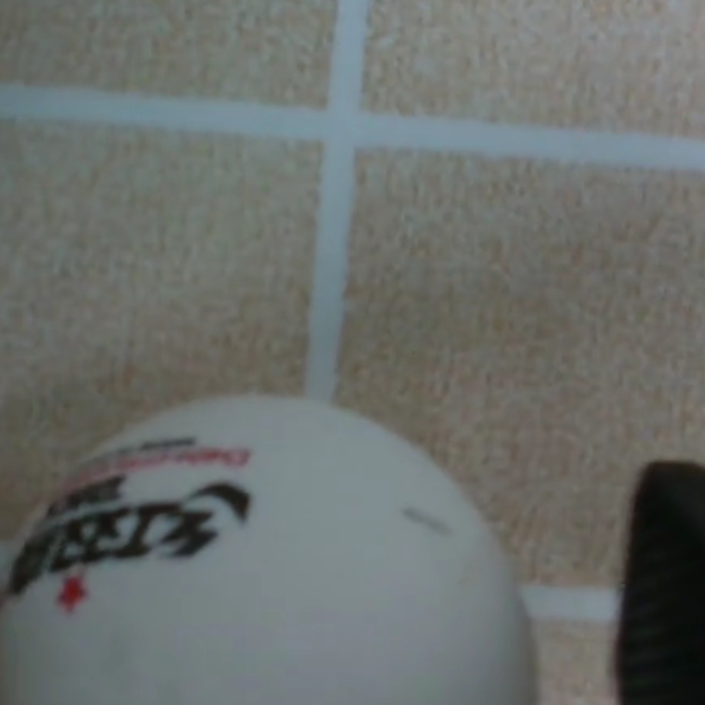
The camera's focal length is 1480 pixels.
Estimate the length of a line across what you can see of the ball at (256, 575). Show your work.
True size ≈ 3.3 cm
Edge pixels: (8, 575), (513, 575)
Size in pixels = 513 - 8 = 505 px
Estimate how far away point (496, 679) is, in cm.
8.9
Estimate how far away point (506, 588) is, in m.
0.093
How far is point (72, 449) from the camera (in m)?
0.122
